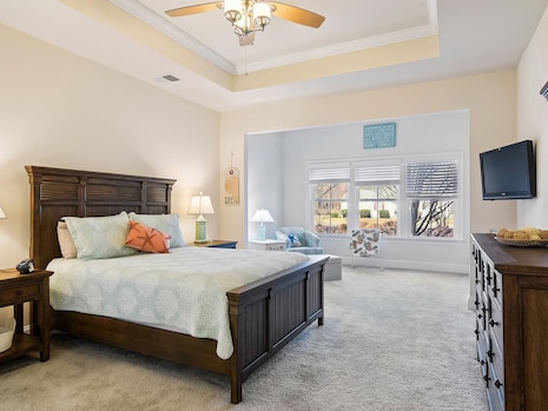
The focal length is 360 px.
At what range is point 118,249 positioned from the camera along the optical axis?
3395 mm

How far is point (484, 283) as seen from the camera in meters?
2.07

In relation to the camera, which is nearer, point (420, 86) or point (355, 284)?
point (420, 86)

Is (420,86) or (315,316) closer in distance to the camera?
(315,316)

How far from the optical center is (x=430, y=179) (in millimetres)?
6681

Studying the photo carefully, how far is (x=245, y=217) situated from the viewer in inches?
227

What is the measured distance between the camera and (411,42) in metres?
3.94

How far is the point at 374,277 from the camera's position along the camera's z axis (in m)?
6.03

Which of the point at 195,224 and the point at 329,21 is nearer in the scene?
the point at 329,21

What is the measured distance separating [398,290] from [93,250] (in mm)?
3971

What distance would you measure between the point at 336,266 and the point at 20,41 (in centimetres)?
479

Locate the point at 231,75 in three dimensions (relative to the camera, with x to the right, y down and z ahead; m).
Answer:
(-0.58, -1.76, 4.92)

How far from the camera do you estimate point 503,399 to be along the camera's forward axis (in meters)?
1.40

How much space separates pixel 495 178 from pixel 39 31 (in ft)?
14.8

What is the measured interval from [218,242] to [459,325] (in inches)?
125

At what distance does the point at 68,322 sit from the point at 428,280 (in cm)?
499

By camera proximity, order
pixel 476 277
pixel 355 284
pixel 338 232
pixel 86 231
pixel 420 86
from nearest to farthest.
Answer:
pixel 476 277 → pixel 86 231 → pixel 420 86 → pixel 355 284 → pixel 338 232

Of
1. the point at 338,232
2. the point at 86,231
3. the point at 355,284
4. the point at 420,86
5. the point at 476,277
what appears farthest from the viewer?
the point at 338,232

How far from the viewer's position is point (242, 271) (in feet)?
8.38

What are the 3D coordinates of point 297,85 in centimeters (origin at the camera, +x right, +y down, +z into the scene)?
(30, -155, 467)

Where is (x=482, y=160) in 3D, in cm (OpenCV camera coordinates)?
(220, -47, 377)

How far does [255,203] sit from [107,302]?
432 centimetres

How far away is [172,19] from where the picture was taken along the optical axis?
3.70 meters
